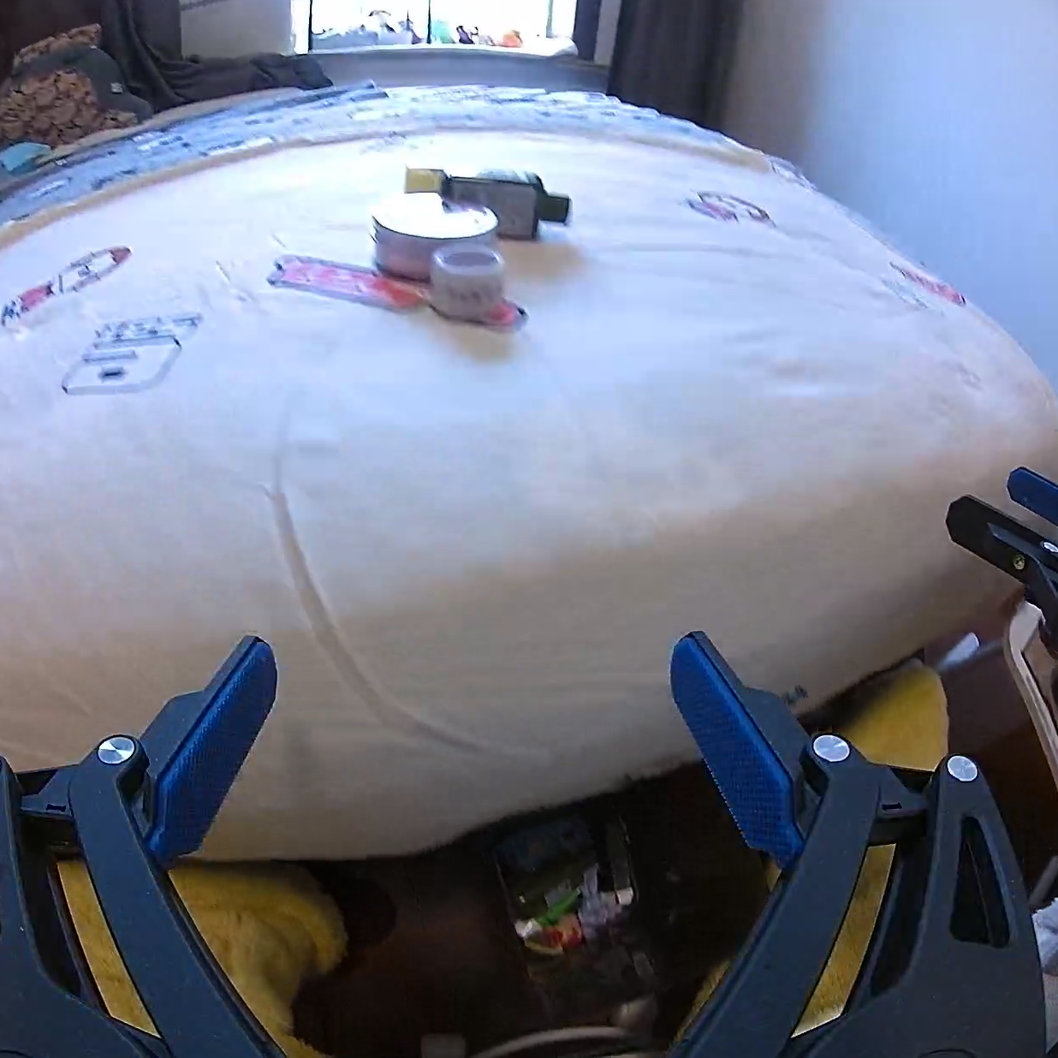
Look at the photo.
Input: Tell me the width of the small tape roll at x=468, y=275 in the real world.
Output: about 33 mm
